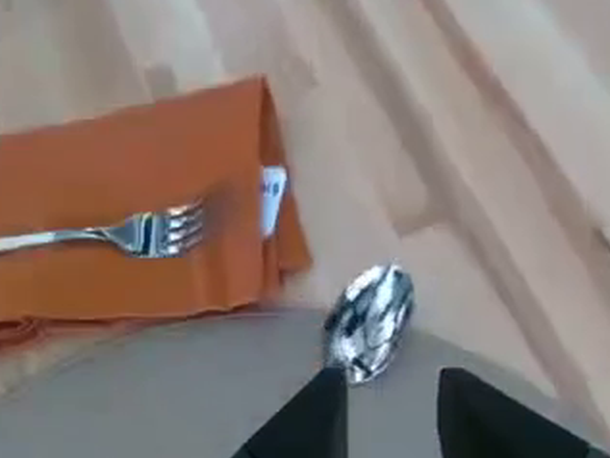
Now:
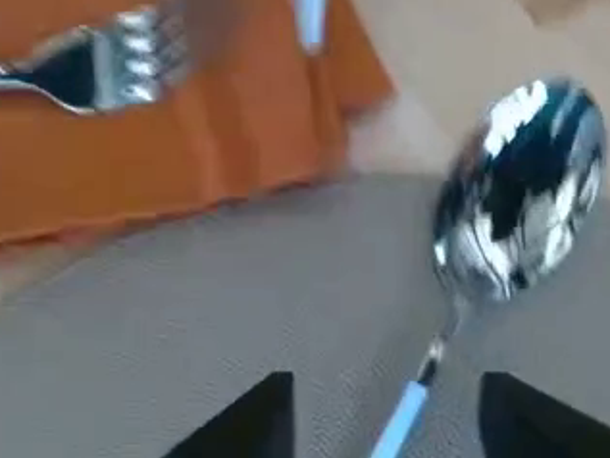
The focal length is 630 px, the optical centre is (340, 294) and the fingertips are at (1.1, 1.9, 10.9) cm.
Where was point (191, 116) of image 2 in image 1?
[196, 264]
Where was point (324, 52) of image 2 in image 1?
[274, 239]
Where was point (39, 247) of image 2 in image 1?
[97, 328]
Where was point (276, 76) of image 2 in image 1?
[245, 247]
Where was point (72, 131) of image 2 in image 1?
[129, 266]
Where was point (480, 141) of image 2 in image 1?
[351, 292]
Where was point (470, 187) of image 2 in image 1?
[342, 315]
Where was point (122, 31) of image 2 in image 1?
[169, 217]
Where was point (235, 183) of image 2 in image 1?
[215, 302]
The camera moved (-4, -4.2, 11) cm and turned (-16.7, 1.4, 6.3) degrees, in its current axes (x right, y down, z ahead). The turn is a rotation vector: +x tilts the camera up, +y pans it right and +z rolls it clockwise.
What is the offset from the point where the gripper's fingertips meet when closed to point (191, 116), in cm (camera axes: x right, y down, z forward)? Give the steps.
Same point in image 1: (196, 264)
Lens distortion: small
With the camera's turn undone = (196, 264) rotated by (16.7, -1.4, -6.3) degrees = (158, 90)
Disparity in x = 158 − 191 = -33 px
Pixels from centre = 158 − 340 = -182 px
Depth = (focal length × move right − pixels from centre × move ahead) / disparity = (630 × (-4) − (-182) × 11) / (-33) = (-2520 − (-2002)) / (-33) = -518 / (-33) = 15.7 cm
Right of the camera = (x − centre x) × depth / focal length = (191 − 340) × 15.7 / 630 = -3.7 cm
Down from the camera = (y − centre y) × depth / focal length = (116 − 294) × 15.7 / 630 = -4.4 cm
Offset = (right, down, depth) − fingertips = (-3.7, -4.4, 15.7) − (1.1, 1.9, 10.9) = (-4.8, -6.3, 4.8) cm
Between the fingers? no
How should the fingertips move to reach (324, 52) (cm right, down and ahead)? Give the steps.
Same point in image 1: (274, 239)
Lens distortion: small
With the camera's turn undone = (274, 239) rotated by (16.7, -1.4, -6.3) degrees = (236, 53)
Disparity in x = 236 − 324 = -88 px
Pixels from centre = 236 − 340 = -104 px
Depth = (focal length × move right − pixels from centre × move ahead) / disparity = (630 × (-4) − (-104) × 11) / (-88) = (-2520 − (-1144)) / (-88) = -1376 / (-88) = 15.6 cm
Right of the camera = (x − centre x) × depth / focal length = (324 − 340) × 15.6 / 630 = -0.4 cm
Down from the camera = (y − centre y) × depth / focal length = (52 − 294) × 15.6 / 630 = -6.0 cm
Offset = (right, down, depth) − fingertips = (-0.4, -6.0, 15.6) − (1.1, 1.9, 10.9) = (-1.5, -7.9, 4.7) cm
Between the fingers? no
